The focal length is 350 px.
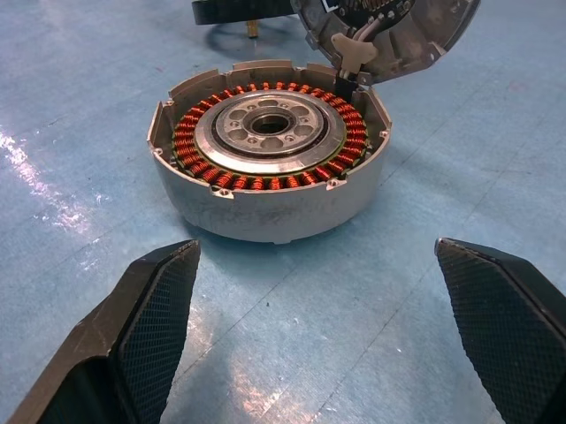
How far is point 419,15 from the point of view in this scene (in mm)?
120

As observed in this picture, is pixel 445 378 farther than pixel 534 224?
No

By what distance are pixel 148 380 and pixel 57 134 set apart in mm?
184

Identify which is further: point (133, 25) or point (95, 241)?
point (133, 25)

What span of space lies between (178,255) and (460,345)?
0.303 ft

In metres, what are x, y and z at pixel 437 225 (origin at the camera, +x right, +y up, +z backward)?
(0.066, -0.006, -0.144)

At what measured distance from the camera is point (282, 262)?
0.444 feet

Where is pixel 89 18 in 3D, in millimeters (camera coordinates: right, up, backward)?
(-173, 178, -318)

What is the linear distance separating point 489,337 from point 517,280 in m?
0.016

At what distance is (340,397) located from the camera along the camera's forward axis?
0.103 metres

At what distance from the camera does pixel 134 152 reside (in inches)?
7.29

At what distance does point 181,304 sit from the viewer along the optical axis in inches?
3.44

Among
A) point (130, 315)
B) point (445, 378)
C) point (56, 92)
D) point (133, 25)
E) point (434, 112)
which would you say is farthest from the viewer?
point (133, 25)

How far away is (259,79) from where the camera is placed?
6.87 inches

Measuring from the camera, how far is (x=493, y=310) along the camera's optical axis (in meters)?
0.075

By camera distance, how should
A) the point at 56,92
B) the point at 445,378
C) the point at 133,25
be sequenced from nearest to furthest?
the point at 445,378
the point at 56,92
the point at 133,25

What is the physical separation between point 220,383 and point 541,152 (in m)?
0.180

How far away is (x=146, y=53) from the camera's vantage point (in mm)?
265

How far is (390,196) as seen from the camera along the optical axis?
0.156 m

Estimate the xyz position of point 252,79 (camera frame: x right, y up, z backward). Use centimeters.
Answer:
(-1.3, 6.6, -17.4)

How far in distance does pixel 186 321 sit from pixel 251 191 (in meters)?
0.043

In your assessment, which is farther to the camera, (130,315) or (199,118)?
(199,118)

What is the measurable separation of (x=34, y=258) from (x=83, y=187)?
4.1cm
